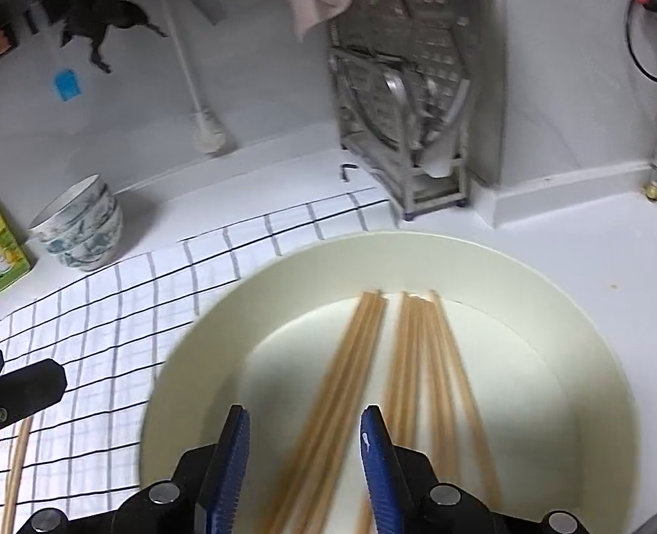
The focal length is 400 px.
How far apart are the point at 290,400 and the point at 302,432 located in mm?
26

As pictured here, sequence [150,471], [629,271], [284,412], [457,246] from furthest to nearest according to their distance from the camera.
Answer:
1. [629,271]
2. [457,246]
3. [284,412]
4. [150,471]

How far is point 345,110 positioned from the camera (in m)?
0.55

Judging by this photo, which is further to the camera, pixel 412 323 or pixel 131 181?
pixel 131 181

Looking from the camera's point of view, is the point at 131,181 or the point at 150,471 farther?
the point at 131,181

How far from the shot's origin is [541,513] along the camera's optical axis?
0.579ft

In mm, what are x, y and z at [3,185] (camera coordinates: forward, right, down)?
(453, -494, -152)

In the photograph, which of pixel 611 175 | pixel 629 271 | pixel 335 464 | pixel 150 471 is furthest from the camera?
pixel 611 175

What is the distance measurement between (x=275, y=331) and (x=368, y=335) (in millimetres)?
74

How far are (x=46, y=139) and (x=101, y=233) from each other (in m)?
0.19

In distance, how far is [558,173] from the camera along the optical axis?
0.40 meters

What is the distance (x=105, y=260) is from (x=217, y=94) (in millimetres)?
272

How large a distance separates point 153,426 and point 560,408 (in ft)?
0.87

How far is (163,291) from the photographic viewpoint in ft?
1.32

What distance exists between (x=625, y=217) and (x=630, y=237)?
43 mm

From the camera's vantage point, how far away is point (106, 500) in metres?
0.24

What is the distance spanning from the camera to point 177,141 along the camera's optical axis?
1.717 ft

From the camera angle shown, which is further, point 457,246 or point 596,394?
point 457,246

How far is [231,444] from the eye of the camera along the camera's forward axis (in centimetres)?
8.9

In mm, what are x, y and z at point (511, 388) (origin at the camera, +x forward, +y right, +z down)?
(243, 128, 79)

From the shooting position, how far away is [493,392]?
0.24 meters

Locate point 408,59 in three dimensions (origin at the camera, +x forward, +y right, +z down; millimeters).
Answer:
(341, 78, -203)

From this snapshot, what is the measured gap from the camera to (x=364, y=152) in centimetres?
51.9
